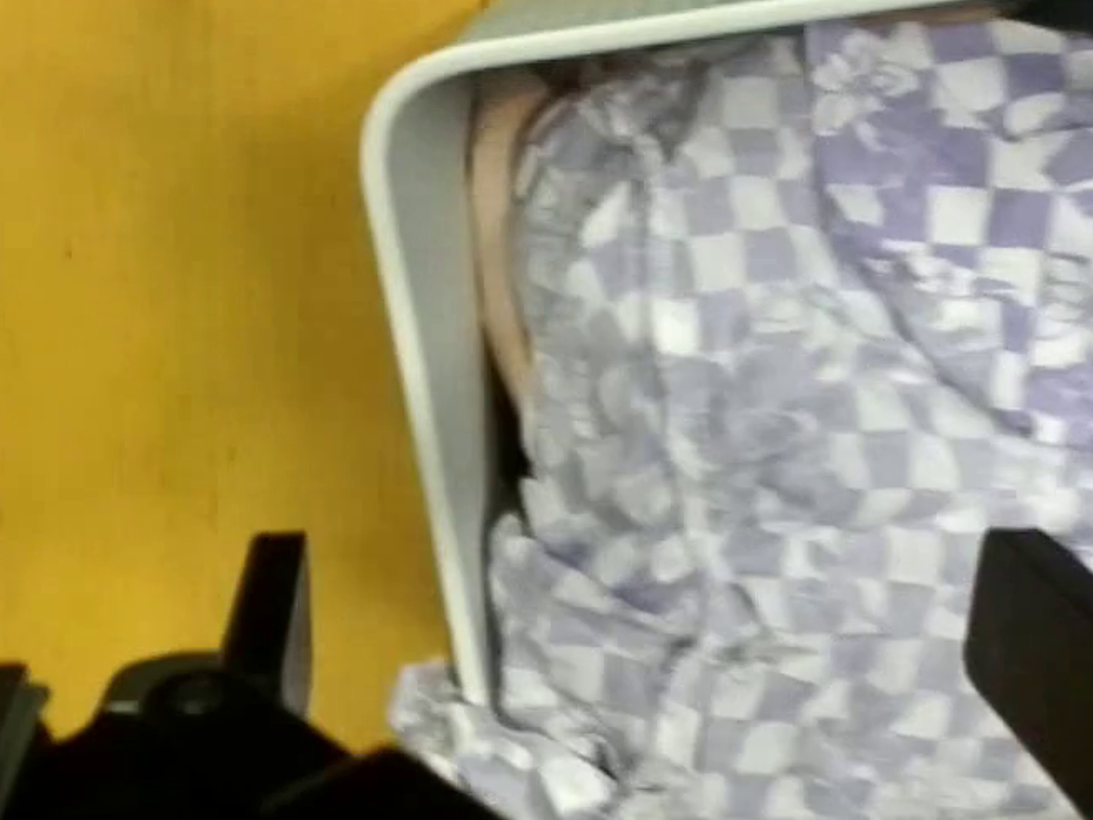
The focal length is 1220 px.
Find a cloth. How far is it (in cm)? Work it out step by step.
Position in the image: (952, 291)
Opposite edges: (918, 24), (958, 819)
Span in the image = √((958 - 918)² + (819 - 24)²) = 796 px
Real span ≈ 21.9 cm
Depth = focal length · real span / span in the image = 1220 · 21.9 / 796 = 33.6 cm
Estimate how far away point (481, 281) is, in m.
0.37
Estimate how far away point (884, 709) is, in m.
0.34
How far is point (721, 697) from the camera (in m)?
0.34
